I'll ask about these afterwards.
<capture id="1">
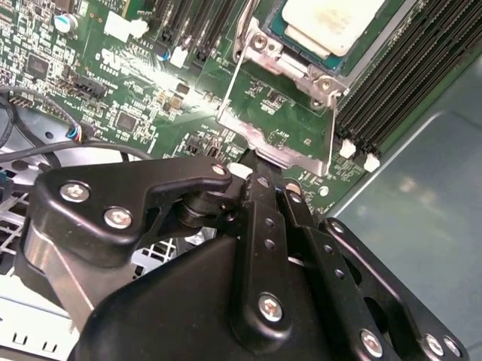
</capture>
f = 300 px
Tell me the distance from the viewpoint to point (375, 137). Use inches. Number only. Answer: 7.7
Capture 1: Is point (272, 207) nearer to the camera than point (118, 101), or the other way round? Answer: point (272, 207)
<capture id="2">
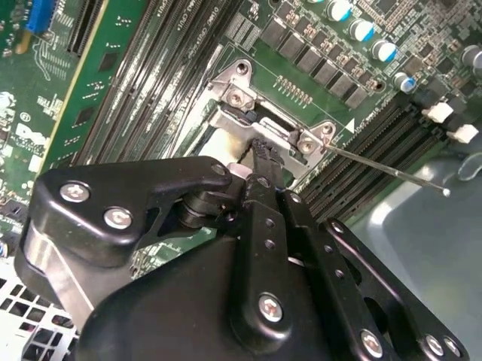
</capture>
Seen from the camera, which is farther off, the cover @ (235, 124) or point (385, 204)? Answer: point (385, 204)
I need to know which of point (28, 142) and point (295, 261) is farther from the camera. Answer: point (28, 142)
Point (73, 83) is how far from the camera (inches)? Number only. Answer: 4.6
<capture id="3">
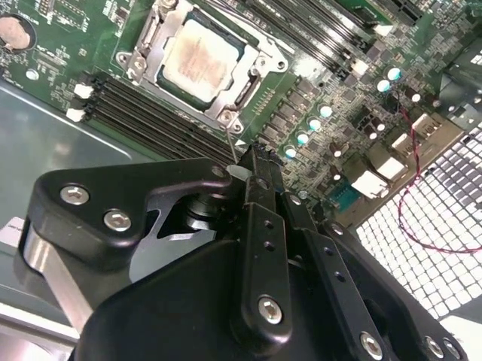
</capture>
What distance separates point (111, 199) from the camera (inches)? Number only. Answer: 2.9
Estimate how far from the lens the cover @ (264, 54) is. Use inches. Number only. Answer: 7.7
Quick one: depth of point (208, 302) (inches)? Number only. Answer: 2.6
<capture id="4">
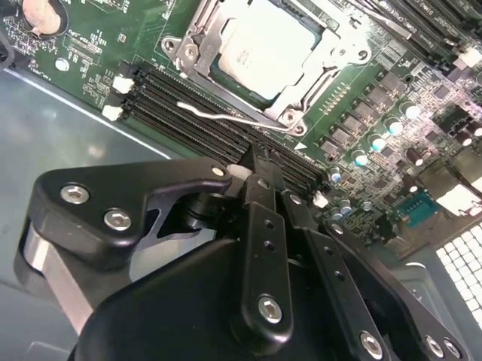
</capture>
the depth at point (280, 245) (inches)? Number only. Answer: 3.3
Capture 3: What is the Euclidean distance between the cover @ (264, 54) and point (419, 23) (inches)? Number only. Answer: 3.9
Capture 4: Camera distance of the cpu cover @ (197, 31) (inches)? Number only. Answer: 6.3
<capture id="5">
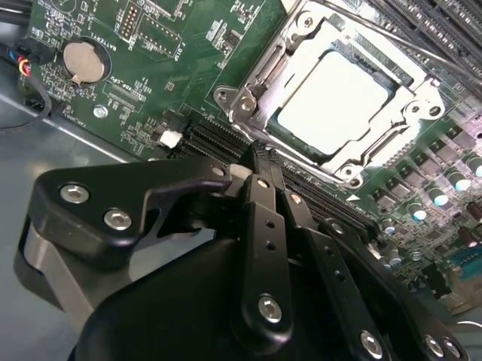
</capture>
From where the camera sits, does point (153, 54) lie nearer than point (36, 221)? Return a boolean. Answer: False
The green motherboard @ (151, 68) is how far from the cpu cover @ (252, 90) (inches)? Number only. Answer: 2.1
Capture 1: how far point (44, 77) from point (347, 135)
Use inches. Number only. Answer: 7.5
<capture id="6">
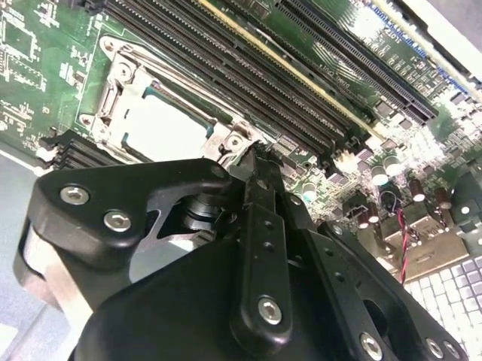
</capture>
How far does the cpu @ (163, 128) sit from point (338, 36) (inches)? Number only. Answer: 4.0
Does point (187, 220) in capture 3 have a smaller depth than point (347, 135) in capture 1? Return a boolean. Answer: True
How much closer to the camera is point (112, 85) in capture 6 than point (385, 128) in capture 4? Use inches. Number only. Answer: 1.1
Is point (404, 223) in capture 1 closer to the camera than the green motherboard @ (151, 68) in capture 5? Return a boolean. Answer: False
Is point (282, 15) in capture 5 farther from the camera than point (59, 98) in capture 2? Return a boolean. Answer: False
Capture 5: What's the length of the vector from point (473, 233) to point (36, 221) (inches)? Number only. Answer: 9.4
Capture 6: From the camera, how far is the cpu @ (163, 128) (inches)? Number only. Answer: 6.7
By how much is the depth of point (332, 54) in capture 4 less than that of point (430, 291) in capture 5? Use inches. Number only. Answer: 2.1
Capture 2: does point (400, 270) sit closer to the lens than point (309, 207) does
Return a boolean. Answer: True
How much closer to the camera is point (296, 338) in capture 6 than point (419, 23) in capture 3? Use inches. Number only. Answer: 4.8
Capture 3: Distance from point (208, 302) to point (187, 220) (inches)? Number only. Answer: 1.8
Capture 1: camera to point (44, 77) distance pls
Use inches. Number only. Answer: 7.1
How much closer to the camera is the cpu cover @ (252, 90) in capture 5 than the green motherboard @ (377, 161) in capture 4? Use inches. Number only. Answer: 2.2
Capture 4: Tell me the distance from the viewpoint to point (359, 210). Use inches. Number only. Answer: 9.1
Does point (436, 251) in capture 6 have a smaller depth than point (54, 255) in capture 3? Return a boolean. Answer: False
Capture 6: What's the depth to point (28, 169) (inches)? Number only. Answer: 8.4
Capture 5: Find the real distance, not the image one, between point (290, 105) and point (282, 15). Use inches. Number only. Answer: 1.6
